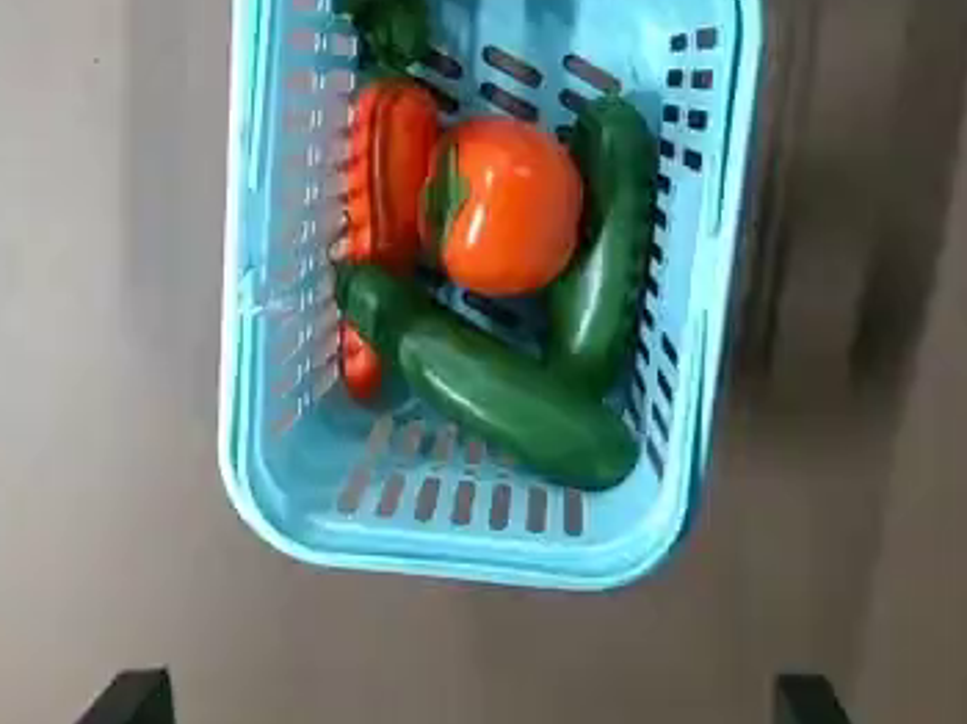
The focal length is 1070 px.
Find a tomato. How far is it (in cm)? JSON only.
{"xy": [504, 203], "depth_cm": 47.8}
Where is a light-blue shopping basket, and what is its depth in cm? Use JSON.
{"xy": [274, 310], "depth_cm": 45.0}
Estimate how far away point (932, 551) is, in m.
0.603
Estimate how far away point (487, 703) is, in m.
0.629
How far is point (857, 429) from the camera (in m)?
0.588
